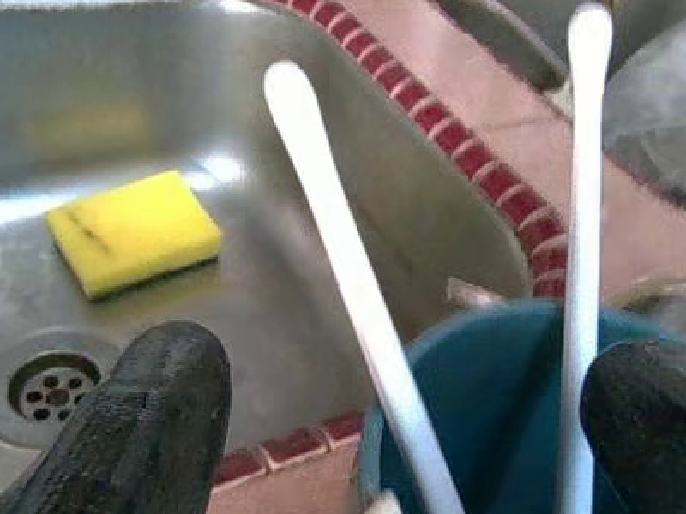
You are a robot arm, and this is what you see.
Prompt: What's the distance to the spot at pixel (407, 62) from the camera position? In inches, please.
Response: It's roughly 15.9 inches from the lens.

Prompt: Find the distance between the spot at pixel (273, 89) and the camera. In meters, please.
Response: Approximately 0.111 meters.

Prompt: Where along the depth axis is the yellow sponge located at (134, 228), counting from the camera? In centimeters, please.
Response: Its depth is about 45.3 centimeters.

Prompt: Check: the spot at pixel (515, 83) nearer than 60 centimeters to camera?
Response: Yes.

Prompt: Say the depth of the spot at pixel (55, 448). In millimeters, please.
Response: About 71 millimeters from the camera.

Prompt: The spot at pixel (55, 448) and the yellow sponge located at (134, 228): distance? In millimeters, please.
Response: I'd say 399 millimeters.

